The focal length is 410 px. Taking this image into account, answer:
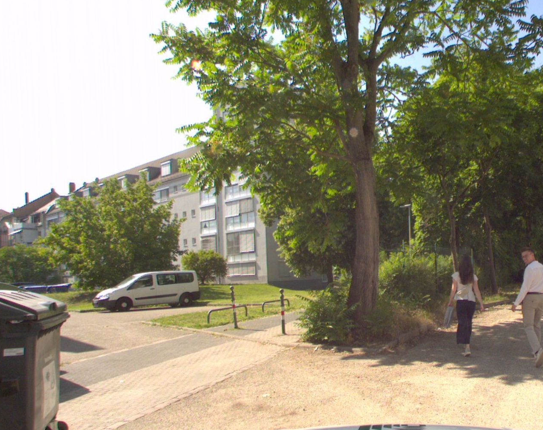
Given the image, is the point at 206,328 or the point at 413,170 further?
the point at 206,328

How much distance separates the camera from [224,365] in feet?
23.2

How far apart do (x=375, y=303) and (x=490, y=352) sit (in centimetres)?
265

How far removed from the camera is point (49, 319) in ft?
12.5

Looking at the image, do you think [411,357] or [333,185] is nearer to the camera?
[411,357]

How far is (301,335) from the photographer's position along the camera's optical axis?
8.42 m

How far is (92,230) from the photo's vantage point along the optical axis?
35.1 metres

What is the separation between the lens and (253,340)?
30.2 feet

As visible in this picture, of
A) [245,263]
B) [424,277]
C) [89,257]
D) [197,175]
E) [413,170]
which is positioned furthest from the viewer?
[245,263]

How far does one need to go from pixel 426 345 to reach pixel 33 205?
97.9 m

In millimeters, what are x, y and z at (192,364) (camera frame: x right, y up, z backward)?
(-1257, -2501, -7393)

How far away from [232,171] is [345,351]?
14.9ft

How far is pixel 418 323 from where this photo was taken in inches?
333

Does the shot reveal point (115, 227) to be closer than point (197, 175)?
No

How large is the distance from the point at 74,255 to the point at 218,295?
919 centimetres

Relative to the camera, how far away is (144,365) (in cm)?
752

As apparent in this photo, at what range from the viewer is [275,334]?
963cm

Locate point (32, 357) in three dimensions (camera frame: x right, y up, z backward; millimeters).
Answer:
(-1680, -1057, -3553)

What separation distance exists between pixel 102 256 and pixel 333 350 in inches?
1103

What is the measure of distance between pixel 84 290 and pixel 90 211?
22.6ft

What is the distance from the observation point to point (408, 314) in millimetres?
8646

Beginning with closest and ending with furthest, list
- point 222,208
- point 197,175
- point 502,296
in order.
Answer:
point 197,175, point 502,296, point 222,208

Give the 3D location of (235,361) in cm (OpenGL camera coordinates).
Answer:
(-57, -245, -725)
